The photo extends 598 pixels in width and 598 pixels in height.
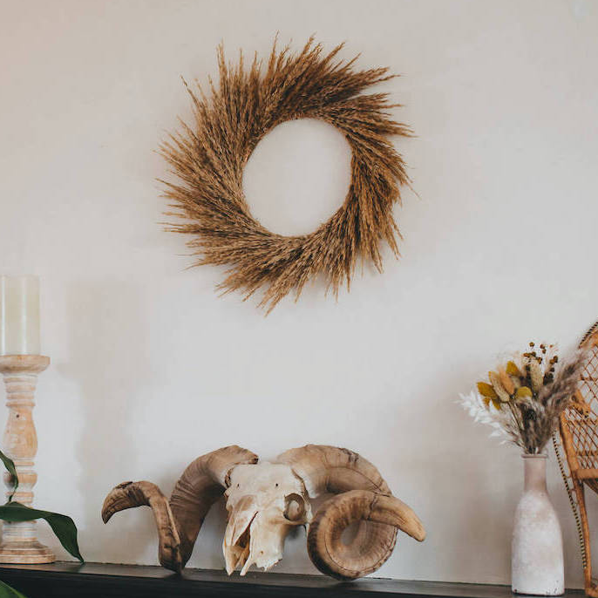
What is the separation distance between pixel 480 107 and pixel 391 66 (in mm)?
234

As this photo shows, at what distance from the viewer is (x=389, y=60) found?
80.7 inches

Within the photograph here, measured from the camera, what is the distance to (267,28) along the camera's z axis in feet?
7.10

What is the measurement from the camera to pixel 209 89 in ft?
7.22

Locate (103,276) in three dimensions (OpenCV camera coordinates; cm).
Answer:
(-49, -6, 223)

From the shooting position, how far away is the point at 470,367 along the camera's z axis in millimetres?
1893

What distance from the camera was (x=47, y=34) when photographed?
2.39 meters

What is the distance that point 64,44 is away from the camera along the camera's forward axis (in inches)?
93.3

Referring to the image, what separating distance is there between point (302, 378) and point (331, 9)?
88cm

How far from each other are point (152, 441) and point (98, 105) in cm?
89

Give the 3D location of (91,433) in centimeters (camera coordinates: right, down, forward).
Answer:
(-51, 33, 218)

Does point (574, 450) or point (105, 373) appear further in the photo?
point (105, 373)

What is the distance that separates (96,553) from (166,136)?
1.04 meters

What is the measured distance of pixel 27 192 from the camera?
2.34 meters

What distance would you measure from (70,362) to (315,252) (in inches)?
27.8

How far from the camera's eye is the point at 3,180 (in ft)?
7.76

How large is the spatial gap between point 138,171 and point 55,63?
0.42 metres

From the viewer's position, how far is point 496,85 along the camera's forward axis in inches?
77.3

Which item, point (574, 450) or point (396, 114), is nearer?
point (574, 450)

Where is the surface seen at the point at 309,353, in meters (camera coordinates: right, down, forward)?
(0.02, 0.12, 2.03)
